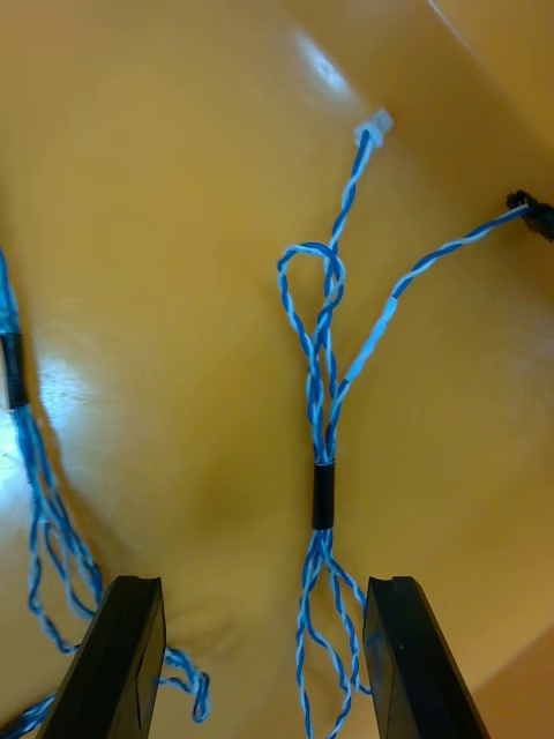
The point at 139,54 appears at a camera distance of 100mm.
From the lens, the point at 187,401 is about 118mm away.
The point at 139,54 lies at a distance from the point at 301,520 of about 122mm.
The actual distance between the point at 99,412 and the point at 19,450 is close to 24mm.
The camera sees the point at 301,520 at a depth of 128mm.
